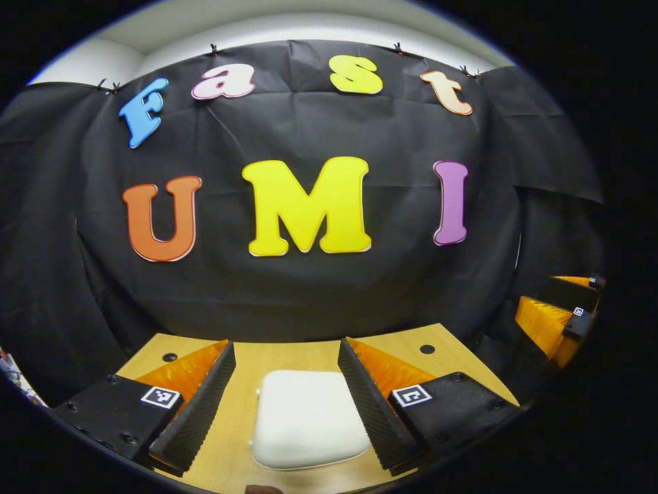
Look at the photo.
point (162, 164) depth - 18.3in
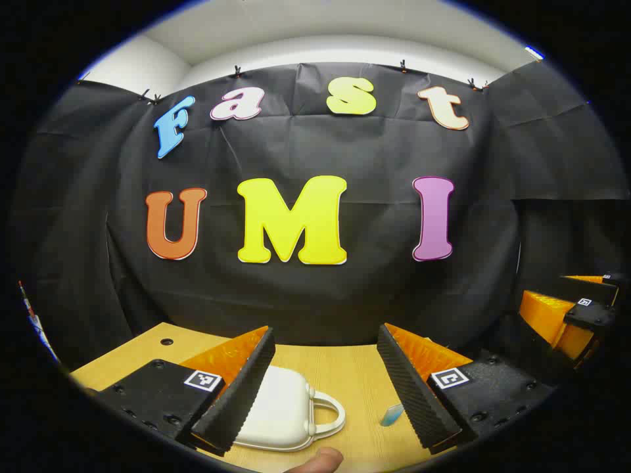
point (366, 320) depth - 23.1in
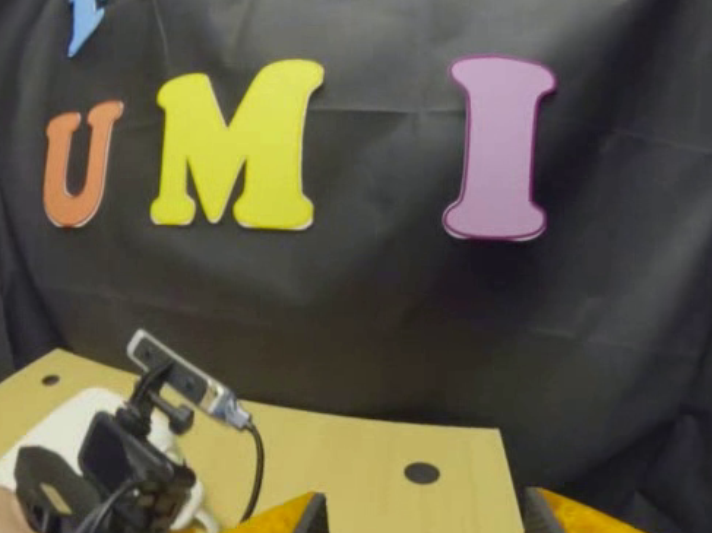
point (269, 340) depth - 34.2in
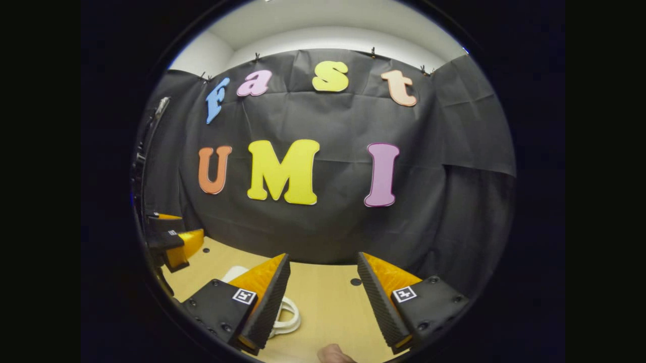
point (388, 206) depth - 30.5in
